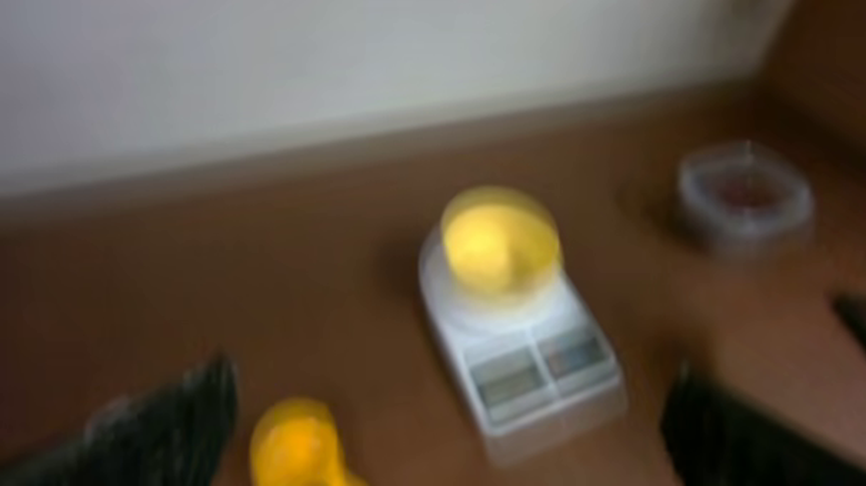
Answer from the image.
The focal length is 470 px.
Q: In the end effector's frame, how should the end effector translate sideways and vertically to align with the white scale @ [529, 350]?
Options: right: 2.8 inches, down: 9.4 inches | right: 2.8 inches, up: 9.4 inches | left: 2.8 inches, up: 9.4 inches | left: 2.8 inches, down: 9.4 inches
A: right: 2.8 inches, down: 9.4 inches
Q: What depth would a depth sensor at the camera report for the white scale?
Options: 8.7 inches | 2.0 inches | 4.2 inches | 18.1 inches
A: 18.1 inches
